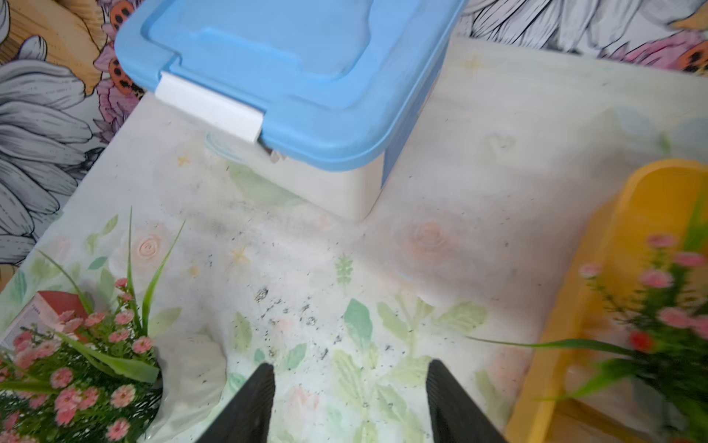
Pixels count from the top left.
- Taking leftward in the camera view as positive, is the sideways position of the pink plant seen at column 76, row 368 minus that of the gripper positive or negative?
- Positive
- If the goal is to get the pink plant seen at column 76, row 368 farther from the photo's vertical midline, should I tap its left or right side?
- Right
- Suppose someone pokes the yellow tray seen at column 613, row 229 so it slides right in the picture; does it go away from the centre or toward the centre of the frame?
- Away from the centre
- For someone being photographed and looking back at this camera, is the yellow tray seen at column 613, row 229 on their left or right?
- Left
